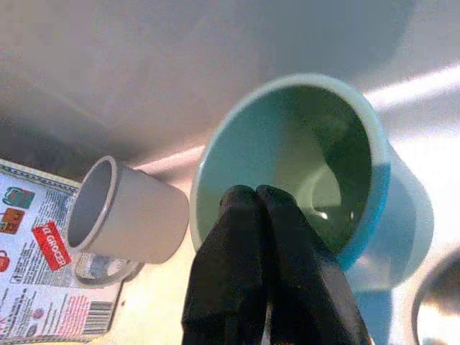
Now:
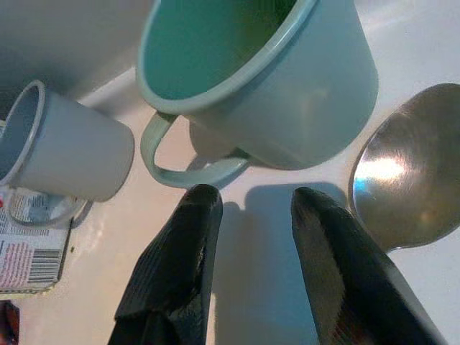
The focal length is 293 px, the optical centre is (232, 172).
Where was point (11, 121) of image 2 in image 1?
[85, 188]
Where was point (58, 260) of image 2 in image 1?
[110, 313]
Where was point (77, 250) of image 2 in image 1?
[127, 304]
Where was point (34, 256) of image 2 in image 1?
[90, 308]
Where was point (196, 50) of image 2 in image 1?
[254, 176]
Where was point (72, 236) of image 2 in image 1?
[123, 292]
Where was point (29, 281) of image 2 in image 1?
[83, 332]
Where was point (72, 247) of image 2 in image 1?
[123, 301]
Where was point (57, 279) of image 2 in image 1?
[106, 331]
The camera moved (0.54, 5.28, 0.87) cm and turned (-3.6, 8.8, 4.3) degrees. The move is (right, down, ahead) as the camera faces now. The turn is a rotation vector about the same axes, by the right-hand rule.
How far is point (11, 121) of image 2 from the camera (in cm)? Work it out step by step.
In image 1: (85, 188)
Lens distortion: small
Without the rotation = (85, 188) rotated by (3.6, -8.8, -4.3) degrees = (25, 184)
Shift in y = 184 - 121 = 63 px
Pixels from centre = 184 - 172 = 12 px
Depth = (focal length × move down - pixels from centre × move ahead) / shift = (293 × 5.28 - 12 × 0.87) / 63 = (1547.04 - 10.44) / 63 = 1536.6 / 63 = 24.4 cm
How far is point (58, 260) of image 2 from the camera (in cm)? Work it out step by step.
In image 1: (110, 313)
Lens distortion: small
Without the rotation = (110, 313) rotated by (3.6, -8.8, -4.3) degrees = (69, 311)
Shift in y = 311 - 260 = 51 px
Pixels from centre = 311 - 172 = 139 px
Depth = (focal length × move down - pixels from centre × move ahead) / shift = (293 × 5.28 - 139 × 0.87) / 51 = (1547.04 - 120.93) / 51 = 1426.11 / 51 = 28.0 cm
